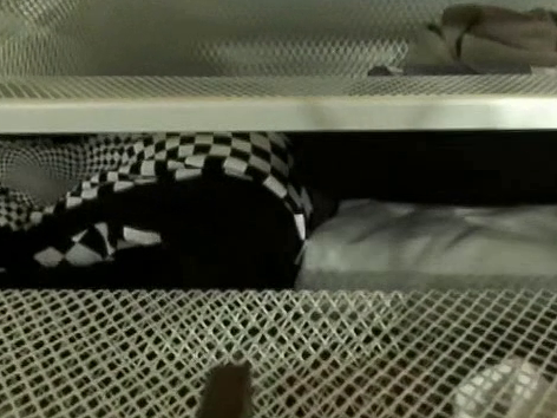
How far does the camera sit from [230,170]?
1.048 ft

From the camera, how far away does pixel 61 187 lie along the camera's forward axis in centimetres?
33.6

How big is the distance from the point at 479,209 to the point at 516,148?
2.8 centimetres

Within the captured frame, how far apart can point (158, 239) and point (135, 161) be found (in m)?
0.031

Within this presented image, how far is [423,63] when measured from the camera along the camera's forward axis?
0.517 metres

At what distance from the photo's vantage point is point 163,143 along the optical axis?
32.8 cm

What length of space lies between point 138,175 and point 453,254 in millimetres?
119

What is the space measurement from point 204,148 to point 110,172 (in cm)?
3.6

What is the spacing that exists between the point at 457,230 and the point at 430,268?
20 mm

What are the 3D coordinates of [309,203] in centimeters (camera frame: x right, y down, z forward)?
(1.2, -0.2, 32.8)

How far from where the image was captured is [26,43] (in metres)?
0.477

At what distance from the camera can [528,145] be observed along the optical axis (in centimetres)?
31.9

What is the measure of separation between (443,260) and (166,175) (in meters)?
0.105

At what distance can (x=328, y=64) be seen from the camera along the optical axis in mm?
505

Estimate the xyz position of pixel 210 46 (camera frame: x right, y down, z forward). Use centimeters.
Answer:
(-3.7, -8.8, 48.7)

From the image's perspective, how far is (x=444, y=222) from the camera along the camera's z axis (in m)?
0.327

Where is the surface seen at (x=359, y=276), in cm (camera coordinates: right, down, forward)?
(3.0, 2.5, 31.6)

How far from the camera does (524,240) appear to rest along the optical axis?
318mm
